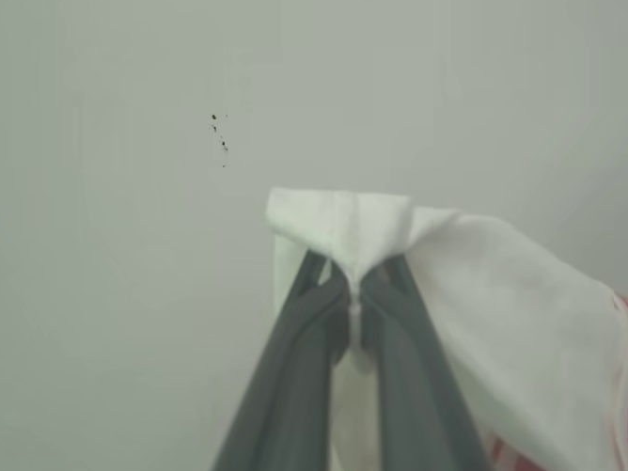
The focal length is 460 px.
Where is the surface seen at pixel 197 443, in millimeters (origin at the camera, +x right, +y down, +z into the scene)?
(-109, 199, 474)

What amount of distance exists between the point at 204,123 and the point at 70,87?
114mm

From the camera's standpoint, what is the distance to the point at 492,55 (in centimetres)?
47.1

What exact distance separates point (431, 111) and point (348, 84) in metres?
0.096

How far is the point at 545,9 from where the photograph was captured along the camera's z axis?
455 millimetres

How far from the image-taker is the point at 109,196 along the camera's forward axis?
1.411 ft

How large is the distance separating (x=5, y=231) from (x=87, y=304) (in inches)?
3.56

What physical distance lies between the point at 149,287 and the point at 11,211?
12.9 centimetres

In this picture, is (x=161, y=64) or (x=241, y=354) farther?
(x=241, y=354)

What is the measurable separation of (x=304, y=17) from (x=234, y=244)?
0.753 feet

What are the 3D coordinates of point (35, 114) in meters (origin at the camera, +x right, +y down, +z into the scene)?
(-0.237, -0.105, 0.410)

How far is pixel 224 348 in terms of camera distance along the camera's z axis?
46.0 centimetres

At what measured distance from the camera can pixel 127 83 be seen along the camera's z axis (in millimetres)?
418

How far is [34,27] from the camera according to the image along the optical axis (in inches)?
15.63

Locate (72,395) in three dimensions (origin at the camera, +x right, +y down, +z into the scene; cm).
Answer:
(-21.2, 14.1, 44.5)

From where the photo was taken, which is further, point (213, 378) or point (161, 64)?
point (213, 378)

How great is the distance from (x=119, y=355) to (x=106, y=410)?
52 mm

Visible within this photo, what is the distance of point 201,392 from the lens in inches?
18.33

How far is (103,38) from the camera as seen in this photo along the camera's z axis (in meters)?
0.407

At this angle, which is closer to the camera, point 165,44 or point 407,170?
point 165,44

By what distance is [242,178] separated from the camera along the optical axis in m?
0.454
